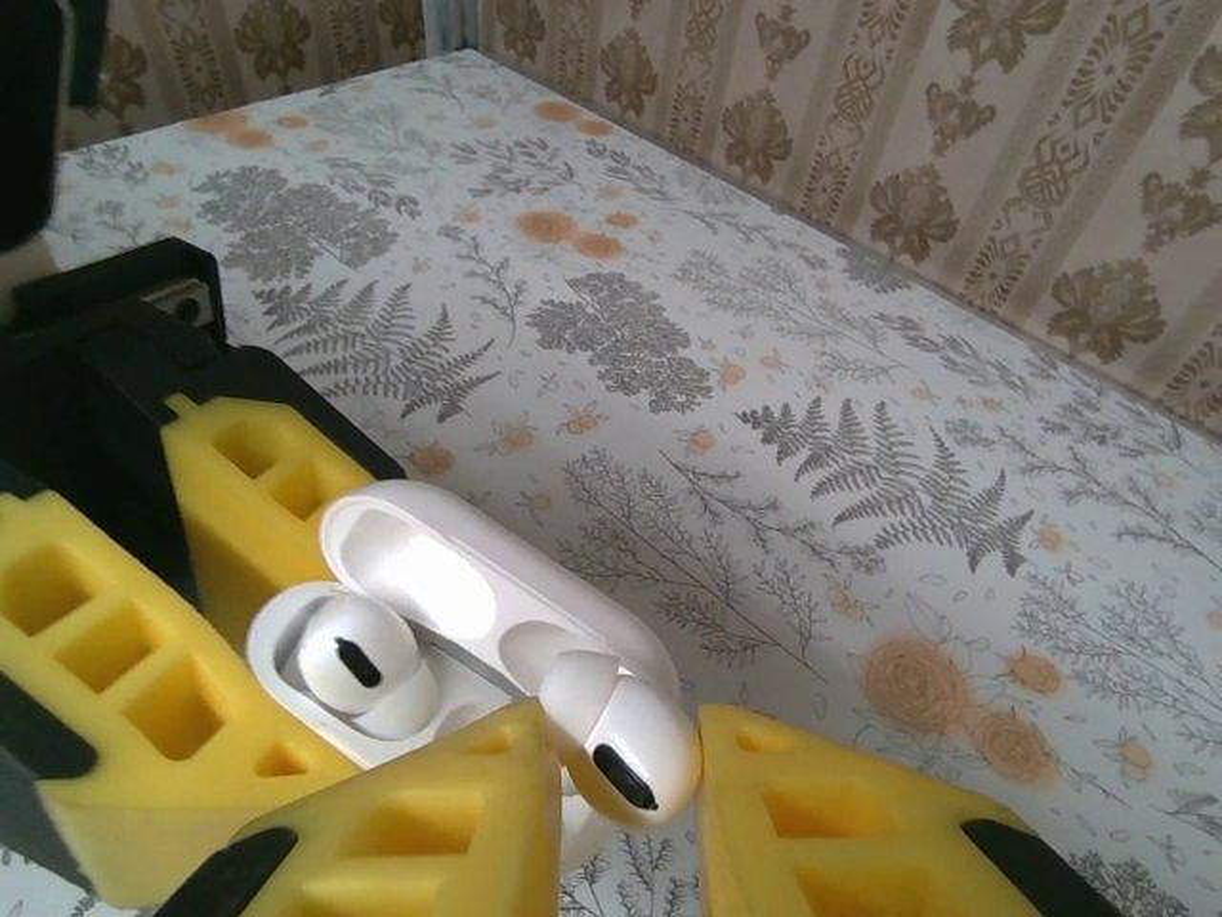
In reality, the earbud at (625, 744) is 1.4cm wide.
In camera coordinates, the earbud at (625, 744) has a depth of 8.1cm.
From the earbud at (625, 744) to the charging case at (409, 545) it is 4.3cm.
